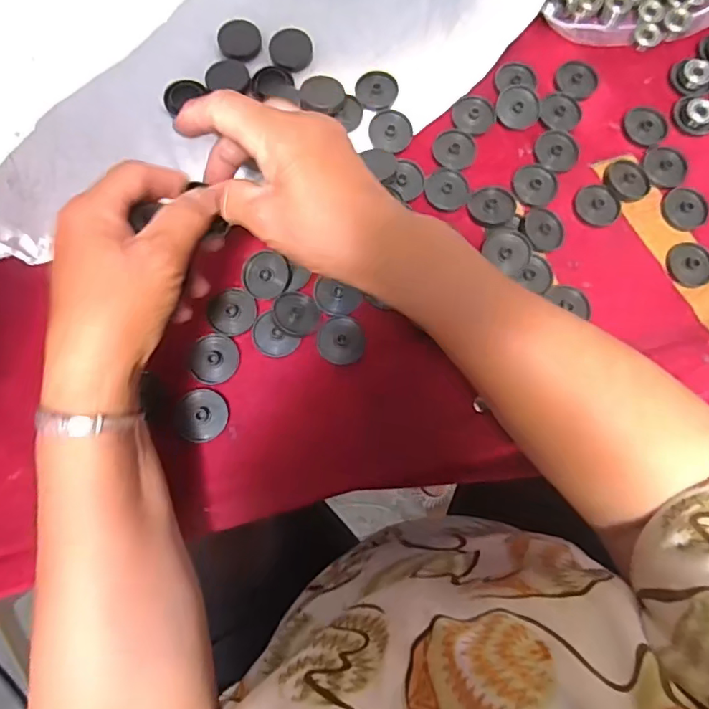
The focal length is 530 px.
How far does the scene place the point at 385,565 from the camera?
0.352 meters

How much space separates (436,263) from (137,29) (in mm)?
308

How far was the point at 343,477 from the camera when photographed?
1.221ft

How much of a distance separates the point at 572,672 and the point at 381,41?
428 mm

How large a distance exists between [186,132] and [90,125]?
5.79 inches

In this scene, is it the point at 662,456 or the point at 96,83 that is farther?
the point at 96,83

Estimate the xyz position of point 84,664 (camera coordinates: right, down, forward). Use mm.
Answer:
(-124, 143, 244)

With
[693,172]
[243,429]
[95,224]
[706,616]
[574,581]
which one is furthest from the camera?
[693,172]

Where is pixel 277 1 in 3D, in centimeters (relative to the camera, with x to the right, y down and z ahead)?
(-6.2, -28.5, 41.3)

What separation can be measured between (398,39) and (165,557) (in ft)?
1.317

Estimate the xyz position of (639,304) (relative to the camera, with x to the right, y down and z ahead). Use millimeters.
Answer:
(200, -36, 374)

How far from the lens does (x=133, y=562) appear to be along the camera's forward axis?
0.248 meters

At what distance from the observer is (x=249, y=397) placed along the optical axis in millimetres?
345

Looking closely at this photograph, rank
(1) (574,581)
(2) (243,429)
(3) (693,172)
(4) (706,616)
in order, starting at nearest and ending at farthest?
(4) (706,616) < (1) (574,581) < (2) (243,429) < (3) (693,172)

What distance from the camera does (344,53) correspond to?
40.8 cm

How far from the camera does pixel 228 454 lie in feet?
1.108

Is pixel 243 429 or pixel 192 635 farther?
pixel 243 429

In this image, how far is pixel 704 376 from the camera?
37.4 cm

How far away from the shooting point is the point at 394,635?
0.267m

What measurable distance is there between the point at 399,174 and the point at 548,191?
0.364 feet

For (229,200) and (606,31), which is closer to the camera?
(229,200)

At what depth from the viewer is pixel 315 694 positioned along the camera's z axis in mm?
254

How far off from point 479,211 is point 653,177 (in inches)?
5.63
